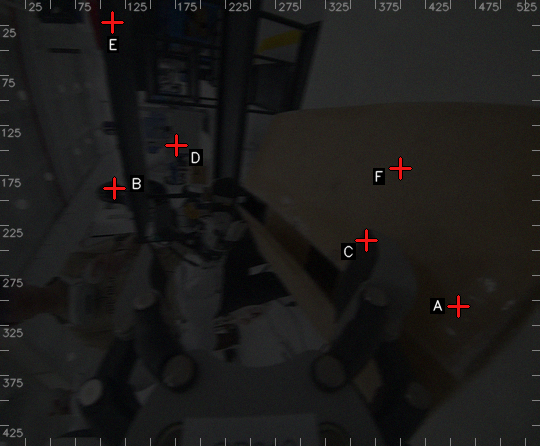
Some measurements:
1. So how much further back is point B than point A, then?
roughly 141.0 centimetres
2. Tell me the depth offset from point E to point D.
roughly 108.0 centimetres
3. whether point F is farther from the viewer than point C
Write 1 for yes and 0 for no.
1
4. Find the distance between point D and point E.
roughly 112.8 centimetres
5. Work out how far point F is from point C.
roughly 6.6 centimetres
